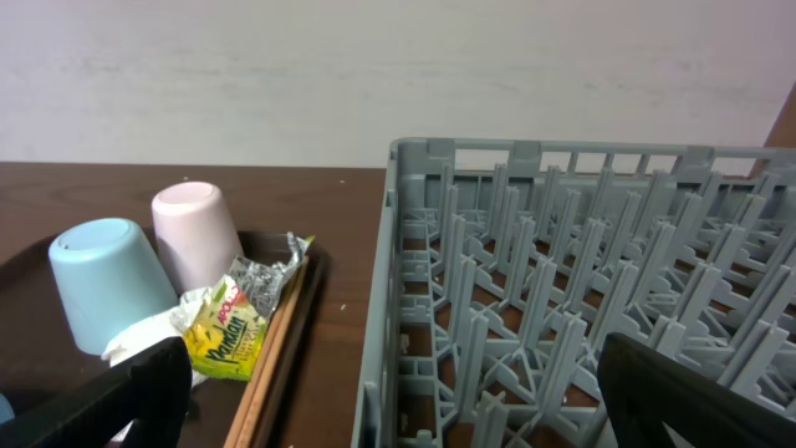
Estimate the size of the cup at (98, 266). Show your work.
Real size ≈ 8.4 cm
Edges: (77, 225), (129, 325)
Size in the image = √((129 - 77)² + (325 - 225)²) = 113 px
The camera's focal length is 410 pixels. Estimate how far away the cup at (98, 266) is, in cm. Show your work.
Depth = focal length × real size / size in the image = 410 × 8.4 / 113 = 30.5 cm
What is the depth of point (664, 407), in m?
0.071
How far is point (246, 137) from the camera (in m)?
0.595
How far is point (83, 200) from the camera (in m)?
0.513
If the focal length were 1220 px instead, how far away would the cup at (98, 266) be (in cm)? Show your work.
Depth = focal length × real size / size in the image = 1220 × 8.4 / 113 = 90.7 cm
